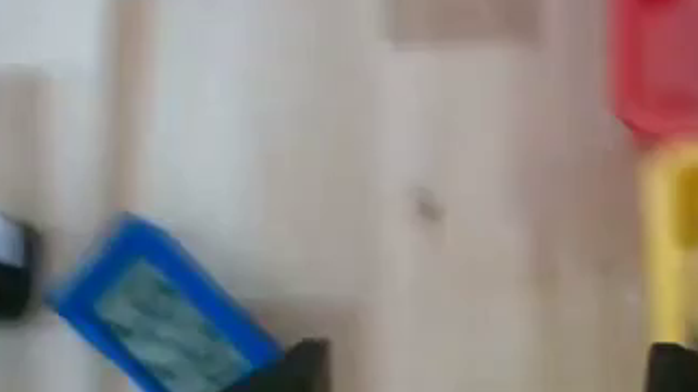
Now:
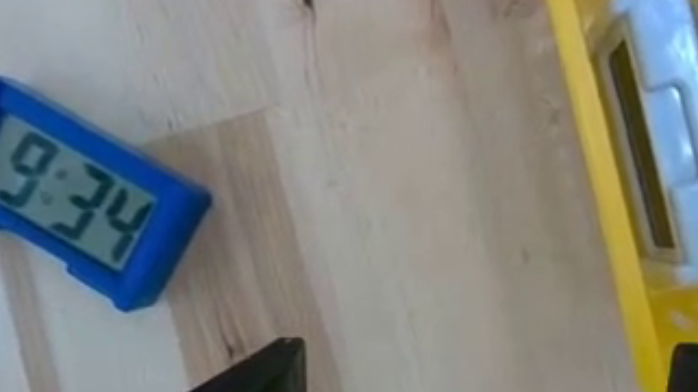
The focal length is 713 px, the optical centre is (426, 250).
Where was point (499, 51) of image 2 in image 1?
[592, 304]
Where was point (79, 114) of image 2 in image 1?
[201, 264]
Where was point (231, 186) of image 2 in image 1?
hidden
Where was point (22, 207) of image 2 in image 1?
[128, 339]
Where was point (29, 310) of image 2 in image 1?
out of view
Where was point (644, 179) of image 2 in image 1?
out of view
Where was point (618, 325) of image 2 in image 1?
out of view
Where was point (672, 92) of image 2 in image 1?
out of view
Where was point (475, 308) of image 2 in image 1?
out of view
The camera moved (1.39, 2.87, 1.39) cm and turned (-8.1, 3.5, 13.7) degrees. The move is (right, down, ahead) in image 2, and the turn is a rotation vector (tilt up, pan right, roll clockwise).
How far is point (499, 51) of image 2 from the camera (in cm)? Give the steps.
In image 1: (592, 304)
Lens distortion: small
Without the rotation = (592, 304) rotated by (8.1, -3.5, -13.7) degrees = (543, 169)
Disparity in y = 169 − 51 = 118 px
Pixels from centre = 169 − 250 = -81 px
Depth = (focal length × move down − pixels from centre × move ahead) ÷ disparity = (713 × 2.87 − (-81) × 1.39) ÷ 118 = (2046.31 − (-112.59)) ÷ 118 = 2158.9 ÷ 118 = 18.3 cm
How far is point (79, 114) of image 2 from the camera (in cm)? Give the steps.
In image 1: (201, 264)
Lens distortion: small
Without the rotation = (201, 264) rotated by (8.1, -3.5, -13.7) degrees = (150, 223)
Disparity in y = 223 − 114 = 109 px
Pixels from centre = 223 − 250 = -27 px
Depth = (focal length × move down − pixels from centre × move ahead) ÷ disparity = (713 × 2.87 − (-27) × 1.39) ÷ 109 = (2046.31 − (-37.53)) ÷ 109 = 2083.84 ÷ 109 = 19.1 cm
